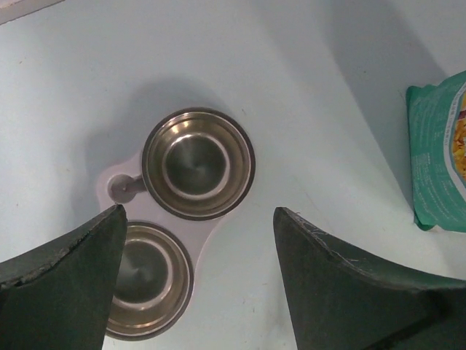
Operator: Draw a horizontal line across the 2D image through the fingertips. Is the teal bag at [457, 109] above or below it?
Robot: above
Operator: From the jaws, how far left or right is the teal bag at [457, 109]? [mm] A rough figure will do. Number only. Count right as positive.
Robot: 273
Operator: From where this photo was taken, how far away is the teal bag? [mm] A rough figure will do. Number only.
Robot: 326
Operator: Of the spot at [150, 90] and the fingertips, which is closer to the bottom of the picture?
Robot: the fingertips
